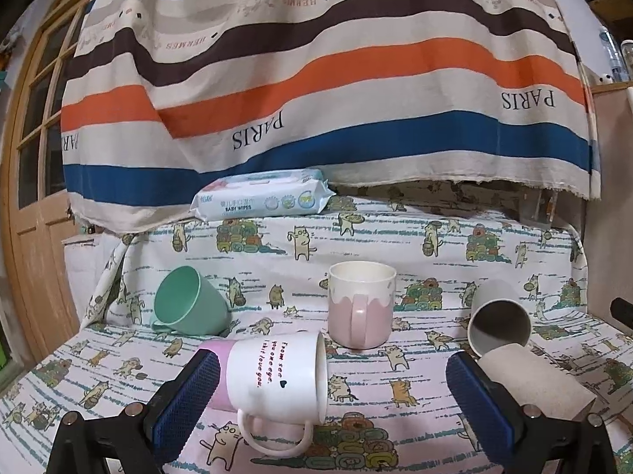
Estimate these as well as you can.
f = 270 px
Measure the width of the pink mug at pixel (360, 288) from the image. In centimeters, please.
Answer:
7.7
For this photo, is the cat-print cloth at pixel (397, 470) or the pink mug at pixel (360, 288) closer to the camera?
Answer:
cat-print cloth
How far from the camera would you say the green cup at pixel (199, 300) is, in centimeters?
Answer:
32.0
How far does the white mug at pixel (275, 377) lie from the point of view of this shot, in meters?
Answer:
0.179
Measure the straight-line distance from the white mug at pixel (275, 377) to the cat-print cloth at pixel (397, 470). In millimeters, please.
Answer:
116
